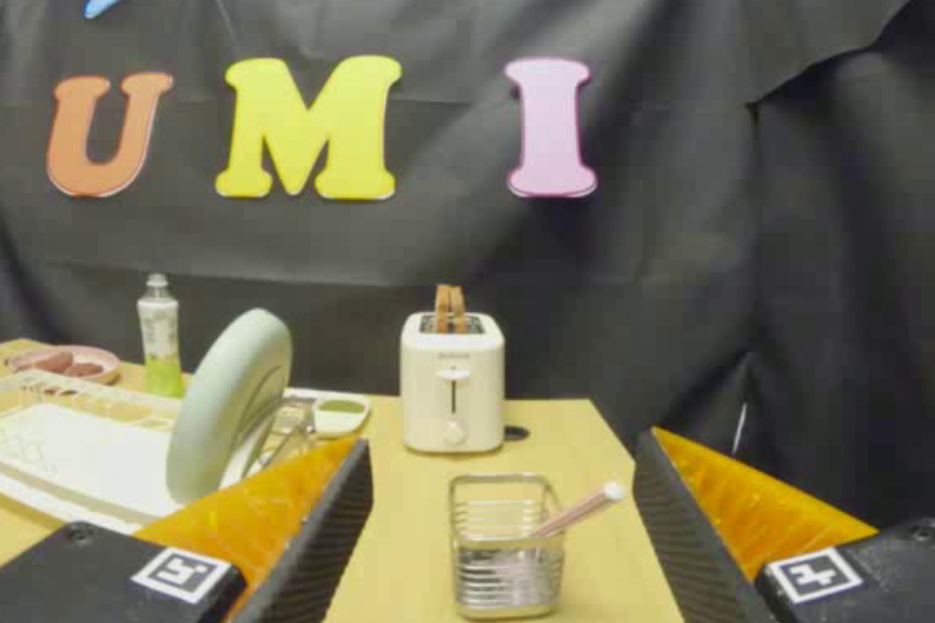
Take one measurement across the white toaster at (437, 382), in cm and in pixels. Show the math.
Real size ~ 11.4 cm
Edges: (401, 382), (504, 382)
Size in the image = 504 - 401 = 103 px
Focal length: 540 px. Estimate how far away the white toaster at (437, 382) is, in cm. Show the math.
Distance from the camera = focal length * real size / size in the image = 540 * 11.4 / 103 = 59.8 cm
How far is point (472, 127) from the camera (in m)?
0.913
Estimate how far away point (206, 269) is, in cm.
84.8
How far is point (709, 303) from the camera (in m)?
0.941
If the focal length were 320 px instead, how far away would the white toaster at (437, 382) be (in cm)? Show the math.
Distance from the camera = focal length * real size / size in the image = 320 * 11.4 / 103 = 35.4 cm
